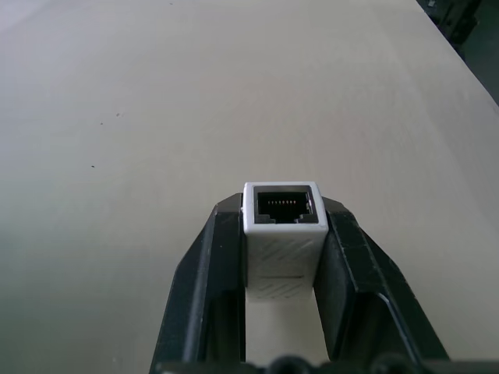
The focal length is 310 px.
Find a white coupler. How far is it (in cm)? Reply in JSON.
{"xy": [281, 238], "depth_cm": 7.3}
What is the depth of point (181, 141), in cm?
14.2
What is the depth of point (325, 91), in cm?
17.8
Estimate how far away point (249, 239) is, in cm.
7.3
